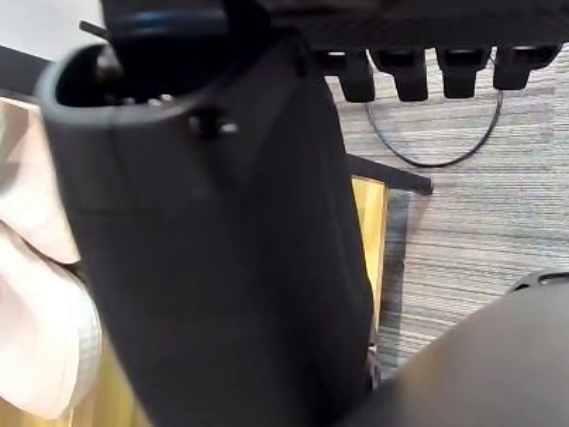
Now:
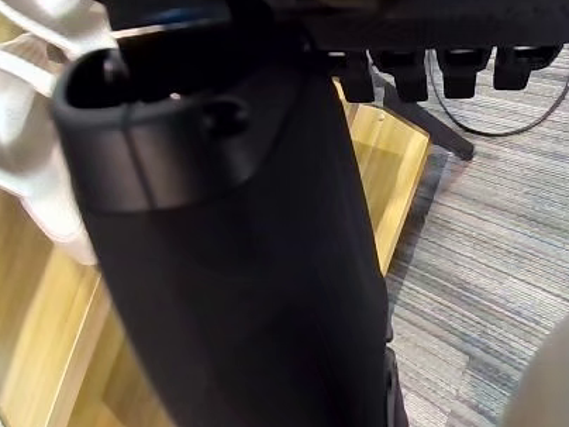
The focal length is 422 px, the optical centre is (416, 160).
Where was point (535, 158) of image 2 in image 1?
[490, 176]
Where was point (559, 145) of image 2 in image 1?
[508, 158]
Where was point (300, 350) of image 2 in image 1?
on the gripper
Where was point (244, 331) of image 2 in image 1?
on the gripper
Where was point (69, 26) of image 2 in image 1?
out of view
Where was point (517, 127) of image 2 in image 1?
[465, 151]
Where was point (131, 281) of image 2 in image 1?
on the gripper
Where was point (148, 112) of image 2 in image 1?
on the gripper
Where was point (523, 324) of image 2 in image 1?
hidden
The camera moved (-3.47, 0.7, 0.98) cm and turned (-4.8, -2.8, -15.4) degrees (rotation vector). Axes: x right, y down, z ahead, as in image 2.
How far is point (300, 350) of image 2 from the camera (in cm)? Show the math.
In image 1: it moves with the camera, so can't triangulate
Depth by eye ≈ 5.3 cm
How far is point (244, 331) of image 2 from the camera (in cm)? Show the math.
In image 1: it moves with the camera, so can't triangulate
Depth by eye ≈ 4.9 cm
